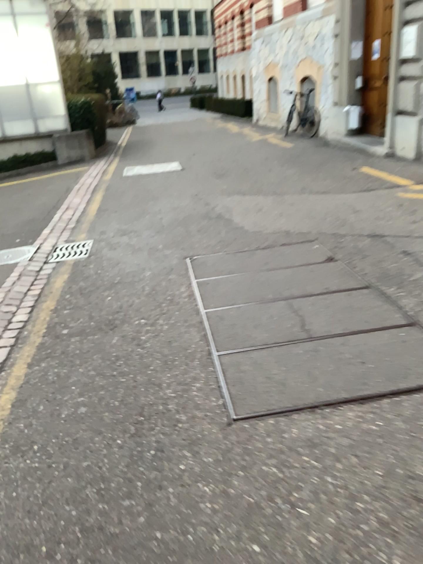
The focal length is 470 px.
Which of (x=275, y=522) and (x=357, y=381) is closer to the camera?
(x=275, y=522)

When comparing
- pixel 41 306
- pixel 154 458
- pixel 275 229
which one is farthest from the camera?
pixel 275 229

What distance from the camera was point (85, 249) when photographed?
461 cm

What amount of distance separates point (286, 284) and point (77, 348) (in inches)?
59.4

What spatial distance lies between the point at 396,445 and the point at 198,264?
242 centimetres

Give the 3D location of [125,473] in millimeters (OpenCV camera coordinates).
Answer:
(-328, 764, 1818)

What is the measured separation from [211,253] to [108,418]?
7.43ft

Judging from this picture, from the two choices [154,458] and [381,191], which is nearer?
[154,458]

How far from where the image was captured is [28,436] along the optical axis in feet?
6.78

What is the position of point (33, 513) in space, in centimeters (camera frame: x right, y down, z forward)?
(-64, 85, 169)

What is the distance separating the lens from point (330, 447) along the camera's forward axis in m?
1.83

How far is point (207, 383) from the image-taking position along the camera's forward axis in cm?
233

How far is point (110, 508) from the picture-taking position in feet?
5.48

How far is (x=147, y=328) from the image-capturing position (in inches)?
117

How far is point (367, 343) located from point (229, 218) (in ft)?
8.40

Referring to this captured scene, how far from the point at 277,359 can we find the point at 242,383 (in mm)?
282

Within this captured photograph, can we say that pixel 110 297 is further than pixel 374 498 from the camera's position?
Yes

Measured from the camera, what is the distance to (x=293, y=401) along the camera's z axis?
212 centimetres

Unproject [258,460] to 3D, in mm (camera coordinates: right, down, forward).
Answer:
(181, 709, 1808)

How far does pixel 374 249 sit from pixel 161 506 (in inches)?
112

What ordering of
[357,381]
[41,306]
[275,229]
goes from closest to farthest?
[357,381] → [41,306] → [275,229]

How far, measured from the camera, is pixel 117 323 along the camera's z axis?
307 cm

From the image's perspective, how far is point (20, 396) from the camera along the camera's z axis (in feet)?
7.77
